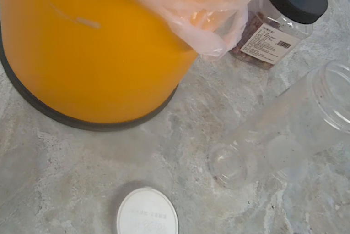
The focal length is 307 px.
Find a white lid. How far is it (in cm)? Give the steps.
Pixel: (147, 224)
Opposite edges: (115, 225), (178, 225)
Span in the image = 178 − 115 = 63 px
True span ≈ 6.1 cm
Depth = focal length × true span / span in the image = 307 × 6.1 / 63 = 29.7 cm
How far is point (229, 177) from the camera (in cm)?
36.1
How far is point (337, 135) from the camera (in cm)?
23.1
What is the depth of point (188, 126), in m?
0.378
